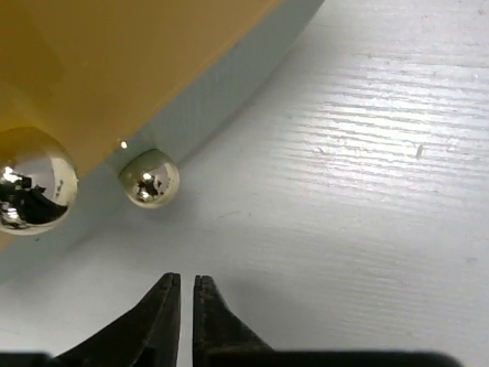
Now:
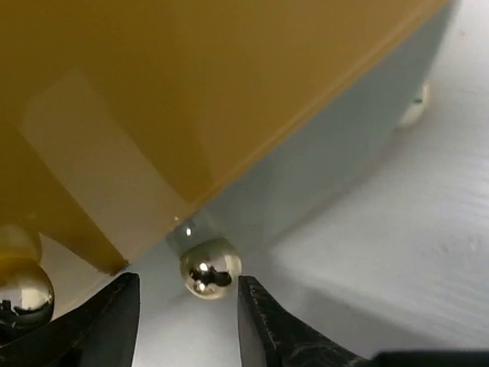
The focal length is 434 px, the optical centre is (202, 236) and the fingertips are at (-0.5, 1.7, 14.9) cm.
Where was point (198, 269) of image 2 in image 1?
[142, 178]
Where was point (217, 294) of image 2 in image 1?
[156, 203]
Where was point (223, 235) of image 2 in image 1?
[156, 145]
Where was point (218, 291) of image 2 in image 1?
[157, 200]
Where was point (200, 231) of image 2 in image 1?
[136, 143]
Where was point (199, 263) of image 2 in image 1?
[143, 173]
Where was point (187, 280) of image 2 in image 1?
[131, 189]
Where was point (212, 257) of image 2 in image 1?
[154, 166]
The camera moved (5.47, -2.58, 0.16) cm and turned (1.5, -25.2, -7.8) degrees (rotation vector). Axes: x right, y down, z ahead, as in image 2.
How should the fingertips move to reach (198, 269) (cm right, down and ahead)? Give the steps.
In image 1: (142, 178)
Lens distortion: small
Corrected for the turn = (142, 178) rotated by (-1.5, 25.2, 7.8) degrees = (345, 193)
Parallax in x = 345 - 198 = 147 px
Pixels from centre = 345 - 202 = 143 px
Depth = (focal length * move right - pixels from centre * move ahead) / parallax = (434 * 5.47 - 143 * 0.16) / 147 = (2373.98 - 22.88) / 147 = 2351.1 / 147 = 16.0 cm
Right of the camera = (x - centre x) * depth / focal length = (198 - 202) * 16.0 / 434 = -0.1 cm
Down from the camera = (y - centre y) * depth / focal length = (269 - 236) * 16.0 / 434 = 1.2 cm
Offset = (right, down, depth) - fingertips = (-0.1, 1.2, 16.0) - (-0.5, 1.7, 14.9) = (0.4, -0.5, 1.1) cm
Between the fingers? maybe
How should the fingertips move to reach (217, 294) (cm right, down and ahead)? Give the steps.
In image 1: (156, 203)
Lens distortion: small
Corrected for the turn = (156, 203) rotated by (-1.5, 25.2, 7.8) degrees = (357, 220)
Parallax in x = 357 - 217 = 140 px
Pixels from centre = 357 - 202 = 155 px
Depth = (focal length * move right - pixels from centre * move ahead) / parallax = (434 * 5.47 - 155 * 0.16) / 140 = (2373.98 - 24.8) / 140 = 2349.18 / 140 = 16.8 cm
Right of the camera = (x - centre x) * depth / focal length = (217 - 202) * 16.8 / 434 = 0.6 cm
Down from the camera = (y - centre y) * depth / focal length = (294 - 236) * 16.8 / 434 = 2.2 cm
Offset = (right, down, depth) - fingertips = (0.6, 2.2, 16.8) - (-0.5, 1.7, 14.9) = (1.1, 0.5, 1.9) cm
Between the fingers? no
